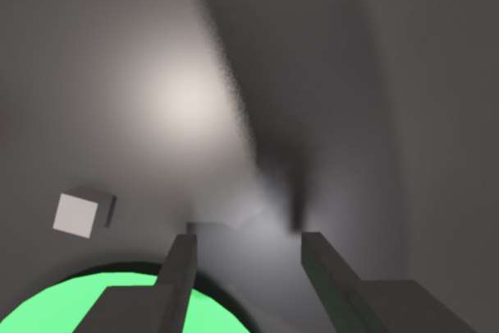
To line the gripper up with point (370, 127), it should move 73 mm right and 64 mm up.
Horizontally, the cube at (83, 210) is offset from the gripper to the left.
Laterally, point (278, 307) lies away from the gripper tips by 20 mm right.
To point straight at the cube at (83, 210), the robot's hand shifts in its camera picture up.
